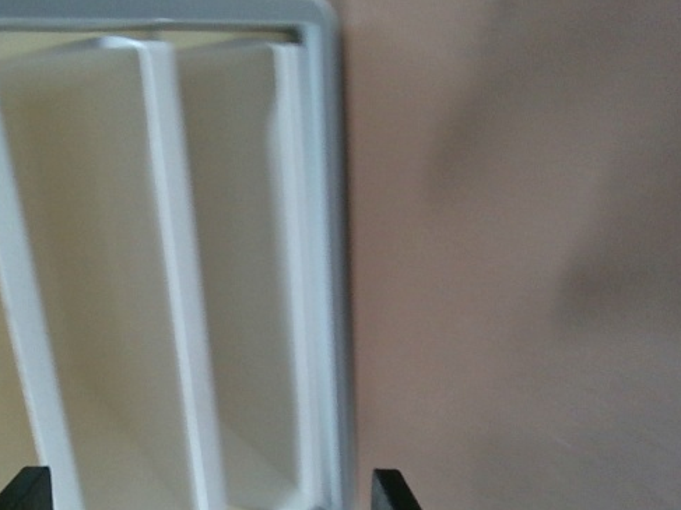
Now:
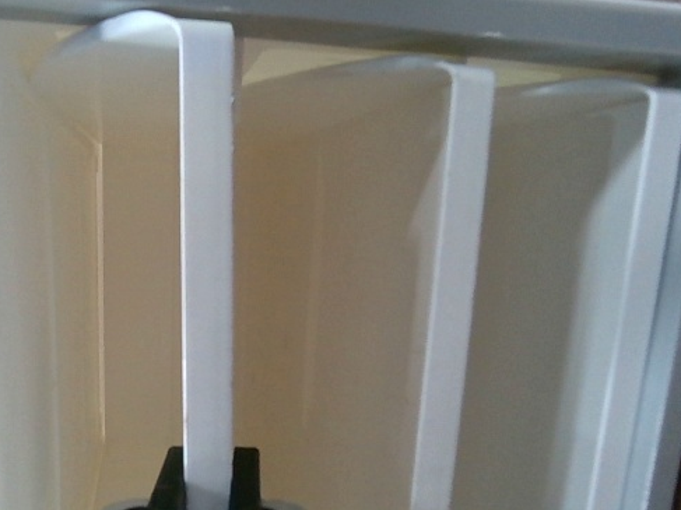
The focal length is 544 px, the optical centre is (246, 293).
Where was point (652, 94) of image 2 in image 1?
[276, 47]
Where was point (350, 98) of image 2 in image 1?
[82, 65]
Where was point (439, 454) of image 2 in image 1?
[192, 306]
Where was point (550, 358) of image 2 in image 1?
[265, 234]
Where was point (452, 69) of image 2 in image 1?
[139, 44]
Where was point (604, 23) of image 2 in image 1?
[233, 6]
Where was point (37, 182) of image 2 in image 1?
out of view
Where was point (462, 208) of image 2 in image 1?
[169, 139]
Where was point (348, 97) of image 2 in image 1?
[81, 64]
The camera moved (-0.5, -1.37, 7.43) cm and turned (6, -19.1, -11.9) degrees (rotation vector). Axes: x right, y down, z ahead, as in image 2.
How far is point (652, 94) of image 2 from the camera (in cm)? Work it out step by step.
Same point in image 1: (276, 47)
Lens distortion: small
With the camera's turn undone = (276, 47) rotated by (-6, 19.1, 11.9) degrees = (511, 125)
Parallax in x = 511 - 652 = -141 px
Pixels from centre = 511 - 246 = 265 px
Depth = (focal length * move right - pixels from centre * move ahead) / parallax = (544 * (-0.5) - 265 * 7.43) / (-141) = (-272 - 1968.95) / (-141) = -2240.95 / (-141) = 15.9 cm
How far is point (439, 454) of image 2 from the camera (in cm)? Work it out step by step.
Same point in image 1: (192, 306)
Lens distortion: small
With the camera's turn undone = (192, 306) rotated by (-6, 19.1, 11.9) degrees = (367, 372)
Parallax in y = 372 - 454 = -82 px
Pixels from centre = 372 - 293 = 79 px
Depth = (focal length * move down - pixels from centre * move ahead) / parallax = (544 * (-1.37) - 79 * 7.43) / (-82) = (-745.28 - 586.97) / (-82) = -1332.25 / (-82) = 16.2 cm
